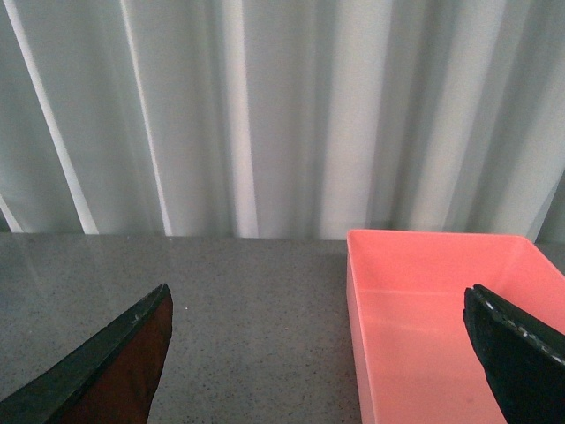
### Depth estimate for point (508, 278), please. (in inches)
19.3 in

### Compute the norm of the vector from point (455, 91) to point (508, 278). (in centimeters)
27.6 cm

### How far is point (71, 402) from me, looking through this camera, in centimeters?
6.0 cm

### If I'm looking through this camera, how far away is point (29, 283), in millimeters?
551 mm

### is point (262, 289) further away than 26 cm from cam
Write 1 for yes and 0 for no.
1

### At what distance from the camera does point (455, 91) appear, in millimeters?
501 mm

